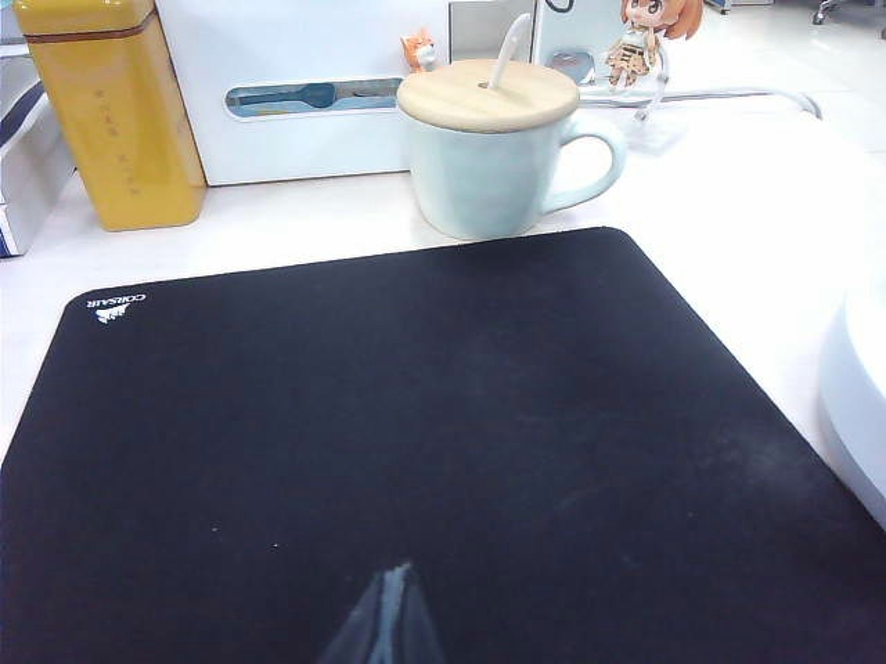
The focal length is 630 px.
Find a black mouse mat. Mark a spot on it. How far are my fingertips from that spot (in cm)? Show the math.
Where the fingertips would meet: at (392, 575), depth ≈ 9.6 cm
Black mouse mat: at (373, 417), depth ≈ 27.1 cm
Ahead = object depth − fingertip depth = 27.1 − 9.6 = 17.5 cm
Right of the fingertips ≈ -2.5 cm
Down from the fingertips ≈ 0.0 cm
Distance = √(ahead² + right² + down²) = √(17.5² + (-2.5)² + 0.0²) = 17.7 cm
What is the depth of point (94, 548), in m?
0.223
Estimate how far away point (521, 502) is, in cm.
23.7
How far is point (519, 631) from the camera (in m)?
0.199
